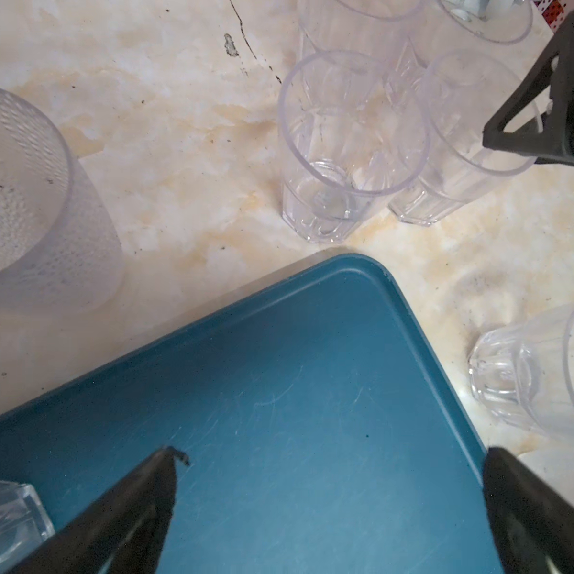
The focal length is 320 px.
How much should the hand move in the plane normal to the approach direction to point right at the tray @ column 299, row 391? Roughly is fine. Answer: 2 cm left; 7 cm down
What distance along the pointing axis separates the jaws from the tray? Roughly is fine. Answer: 10 cm
